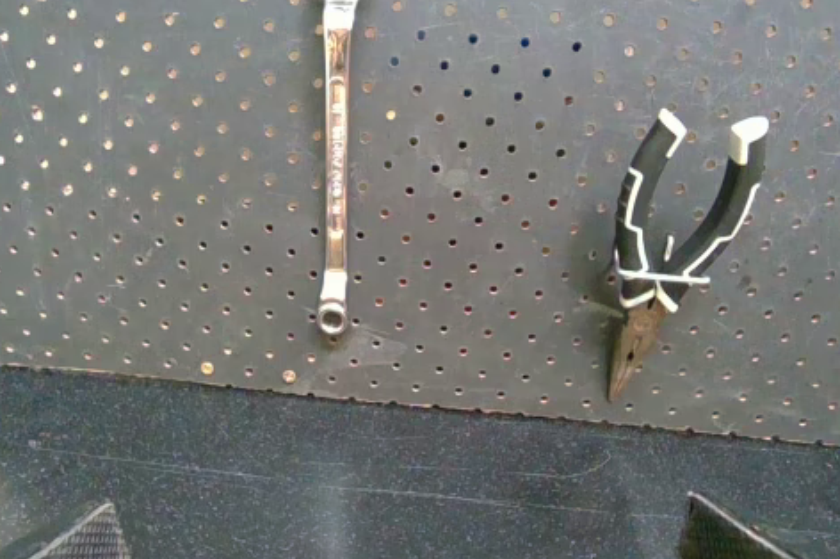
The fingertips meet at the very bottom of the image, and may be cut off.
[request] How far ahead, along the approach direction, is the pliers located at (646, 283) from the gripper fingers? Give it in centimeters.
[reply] Approx. 20.3 cm.
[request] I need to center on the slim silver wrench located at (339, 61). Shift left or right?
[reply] Left for the slim silver wrench located at (339, 61).
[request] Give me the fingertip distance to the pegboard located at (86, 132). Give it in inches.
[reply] Something like 12.2 in.
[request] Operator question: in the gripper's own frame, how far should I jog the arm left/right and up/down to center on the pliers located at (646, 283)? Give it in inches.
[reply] Aligning the claw with the pliers located at (646, 283) in gripper coordinates takes 4.6 in to the right and 1.5 in down.
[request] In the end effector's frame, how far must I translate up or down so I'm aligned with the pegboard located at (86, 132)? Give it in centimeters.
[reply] The up/down move of the end effector in its own frame that lines it up with the pegboard located at (86, 132) is 2.5 cm up.
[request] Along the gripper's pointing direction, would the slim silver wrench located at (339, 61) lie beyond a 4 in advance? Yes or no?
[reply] yes
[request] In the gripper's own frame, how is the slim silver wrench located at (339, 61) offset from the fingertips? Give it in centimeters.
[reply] Move 4.0 cm to the left, 6.1 cm up and 23.9 cm forward.
